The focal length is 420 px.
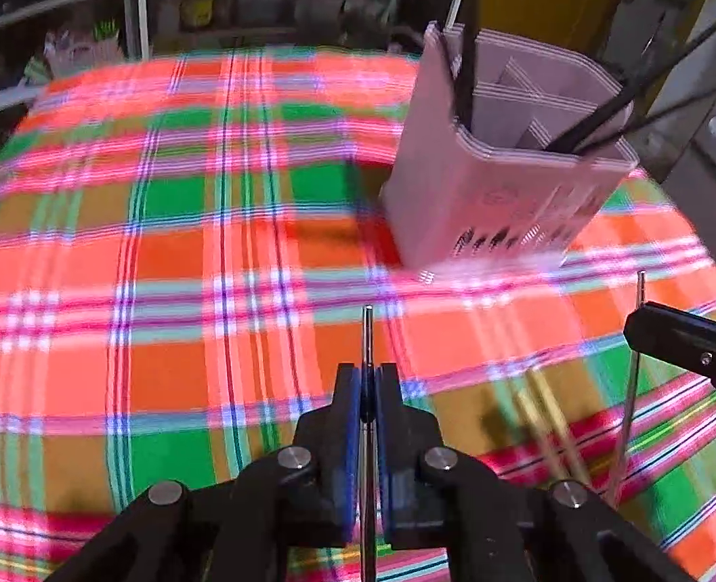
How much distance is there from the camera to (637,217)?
14.63 inches

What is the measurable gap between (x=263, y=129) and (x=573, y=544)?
357 mm

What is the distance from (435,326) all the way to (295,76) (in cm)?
34.4

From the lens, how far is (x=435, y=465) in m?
0.078

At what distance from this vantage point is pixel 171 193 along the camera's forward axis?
0.918 ft

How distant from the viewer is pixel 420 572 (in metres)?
0.174

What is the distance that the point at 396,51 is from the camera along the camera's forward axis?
1370 mm

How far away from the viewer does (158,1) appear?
3.331ft

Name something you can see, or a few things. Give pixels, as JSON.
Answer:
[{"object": "thin metal chopstick", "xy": [367, 336]}]

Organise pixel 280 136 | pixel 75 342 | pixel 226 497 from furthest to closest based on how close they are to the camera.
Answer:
pixel 280 136 > pixel 75 342 > pixel 226 497

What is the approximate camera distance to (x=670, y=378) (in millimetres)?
262

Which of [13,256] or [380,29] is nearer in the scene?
[13,256]

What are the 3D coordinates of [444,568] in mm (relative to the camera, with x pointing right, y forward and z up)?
(42, 176, -142)

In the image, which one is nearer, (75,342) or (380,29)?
(75,342)

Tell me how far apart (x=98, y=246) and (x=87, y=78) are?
0.308 meters

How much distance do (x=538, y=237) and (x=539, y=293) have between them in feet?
0.139

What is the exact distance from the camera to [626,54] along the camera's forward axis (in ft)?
8.989

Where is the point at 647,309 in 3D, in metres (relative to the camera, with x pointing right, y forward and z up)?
(0.115, 0.137, -0.009)
